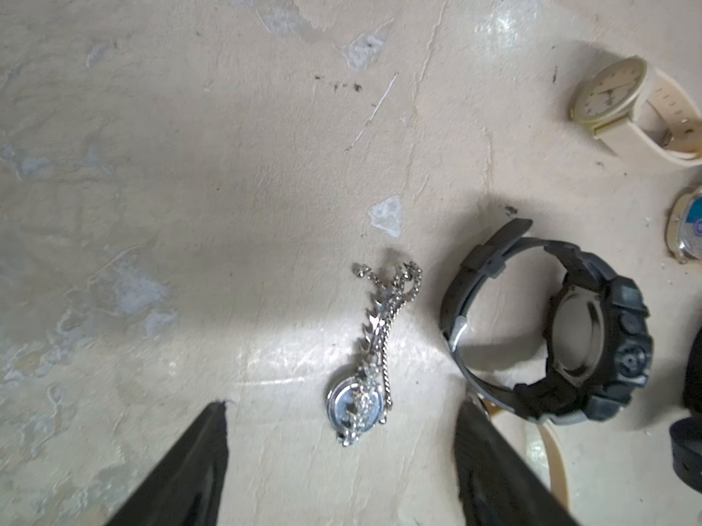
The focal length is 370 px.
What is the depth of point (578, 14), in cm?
18.1
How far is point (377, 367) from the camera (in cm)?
16.9
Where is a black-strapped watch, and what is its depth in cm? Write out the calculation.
Position in the image: (598, 341)
Edge pixels: (506, 410), (590, 254)
Span in the image = √((590 − 506)² + (410 − 254)²) = 177 px
Physical span ≈ 7.1 cm
Depth = focal length × physical span ÷ span in the image = 370 × 7.1 ÷ 177 = 14.8 cm
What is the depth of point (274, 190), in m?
0.157
